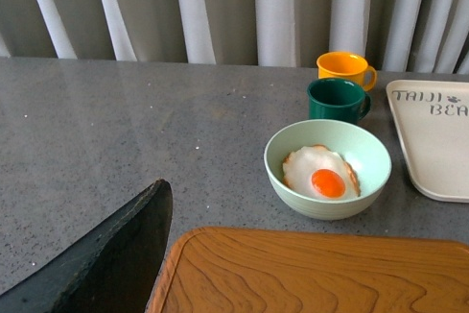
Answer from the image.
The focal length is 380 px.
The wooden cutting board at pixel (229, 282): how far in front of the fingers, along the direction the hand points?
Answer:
13.0 cm
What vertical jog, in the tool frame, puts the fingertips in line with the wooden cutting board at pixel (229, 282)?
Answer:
down by 21.6 cm
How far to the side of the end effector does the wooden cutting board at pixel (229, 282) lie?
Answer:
left by 5.8 cm
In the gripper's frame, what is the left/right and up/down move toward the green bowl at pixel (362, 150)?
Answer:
right by 7.7 cm / down by 18.7 cm
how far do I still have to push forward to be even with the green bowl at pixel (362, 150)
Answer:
28.2 cm
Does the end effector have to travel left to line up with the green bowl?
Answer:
no
